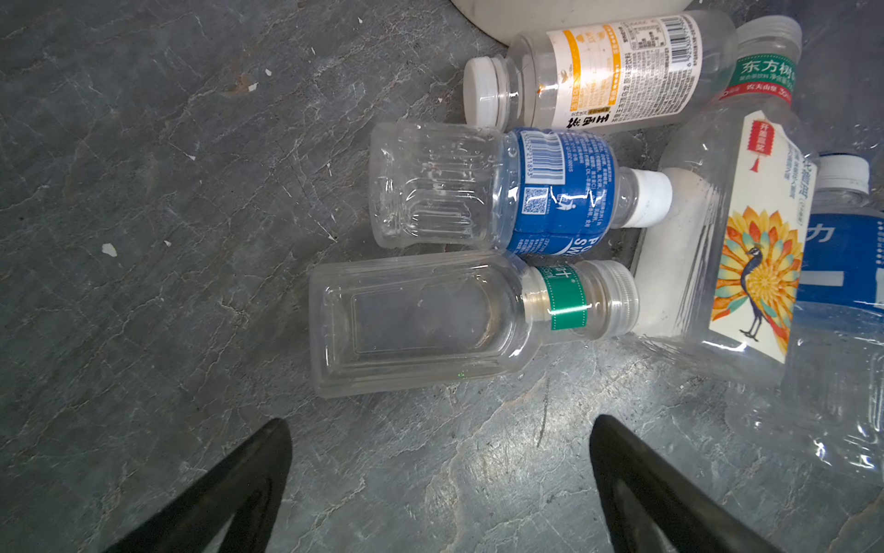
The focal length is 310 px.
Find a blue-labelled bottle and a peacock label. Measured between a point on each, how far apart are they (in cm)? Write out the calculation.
Blue-labelled bottle: pixel (526, 191), depth ≈ 14.4 cm
Peacock label: pixel (775, 177), depth ≈ 15.1 cm
Offset across the image ≈ 12.4 cm
Depth offset = 15.1 − 14.4 = 0.7 cm
Total distance = √(offset across the image² + depth offset²) = √(12.4² + 0.7²) = 12.4 cm
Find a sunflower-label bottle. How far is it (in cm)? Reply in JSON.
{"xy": [719, 258], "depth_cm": 14.4}
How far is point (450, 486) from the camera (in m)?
0.183
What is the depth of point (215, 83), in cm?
20.8
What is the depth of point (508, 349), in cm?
13.9
